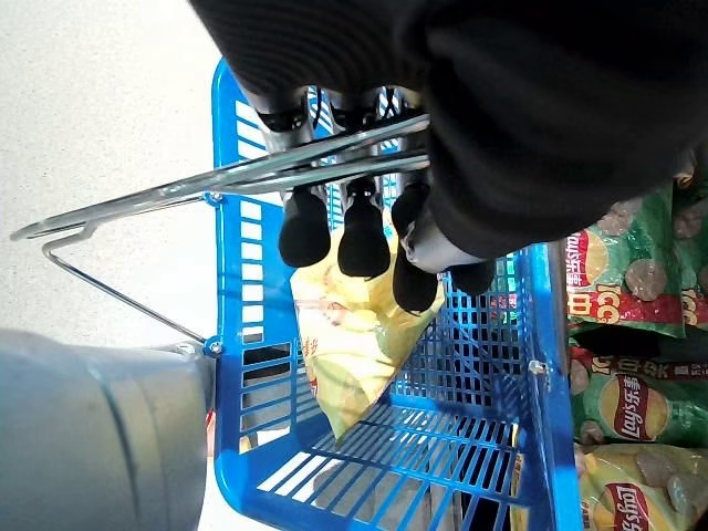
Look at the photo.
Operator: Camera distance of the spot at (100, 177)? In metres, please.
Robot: 0.508 metres
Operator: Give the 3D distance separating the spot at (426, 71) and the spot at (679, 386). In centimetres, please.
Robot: 53.6 centimetres
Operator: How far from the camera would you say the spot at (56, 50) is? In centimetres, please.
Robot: 50.3 centimetres
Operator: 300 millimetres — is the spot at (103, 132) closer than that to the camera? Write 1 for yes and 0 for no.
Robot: 0
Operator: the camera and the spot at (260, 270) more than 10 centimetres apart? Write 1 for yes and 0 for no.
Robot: 1
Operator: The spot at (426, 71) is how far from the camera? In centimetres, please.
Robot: 6.0 centimetres
